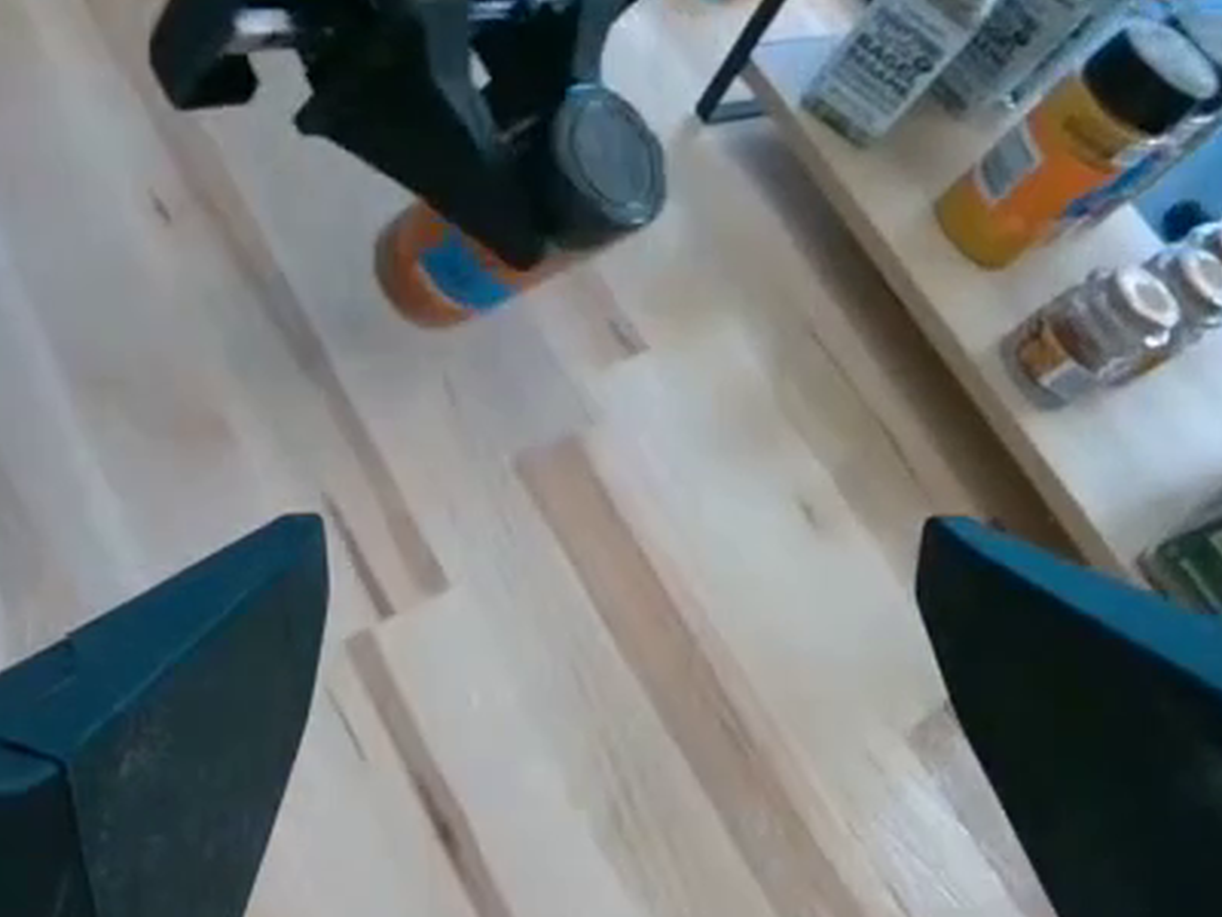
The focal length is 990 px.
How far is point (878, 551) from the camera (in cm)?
41.2
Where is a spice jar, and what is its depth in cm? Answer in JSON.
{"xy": [927, 13], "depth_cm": 41.5}
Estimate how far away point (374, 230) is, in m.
0.402
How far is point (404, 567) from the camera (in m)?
0.335
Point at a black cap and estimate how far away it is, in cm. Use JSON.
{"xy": [1150, 74], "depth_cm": 38.1}
